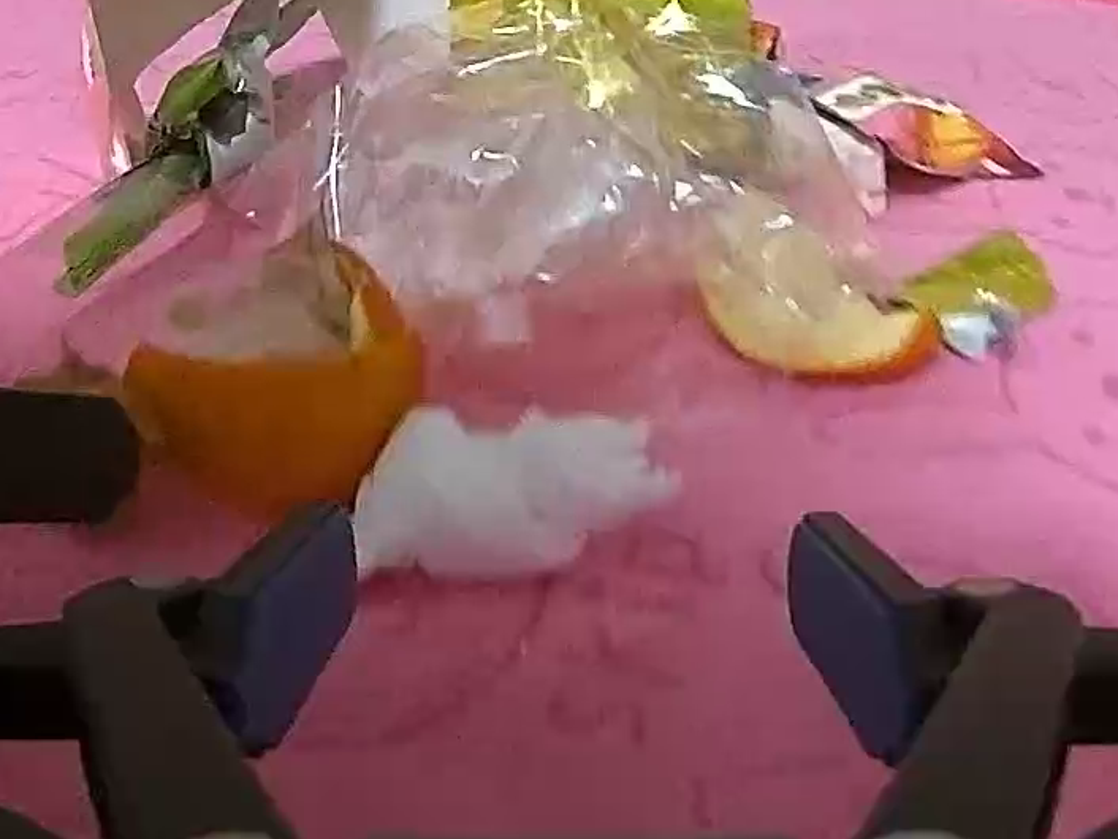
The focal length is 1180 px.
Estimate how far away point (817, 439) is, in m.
0.238
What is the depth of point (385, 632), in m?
0.190
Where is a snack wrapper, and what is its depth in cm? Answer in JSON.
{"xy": [930, 136], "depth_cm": 32.3}
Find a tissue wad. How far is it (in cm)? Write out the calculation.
Position in the image: (502, 485)
Opposite edges: (513, 578), (518, 420)
Size in the image = √((518 − 513)² + (578 − 420)²) = 158 px
True size ≈ 2.8 cm
Depth = focal length × true size / size in the image = 1180 × 2.8 / 158 = 20.9 cm
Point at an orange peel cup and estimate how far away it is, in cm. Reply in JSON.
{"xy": [281, 390], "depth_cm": 20.6}
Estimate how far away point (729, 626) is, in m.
0.192
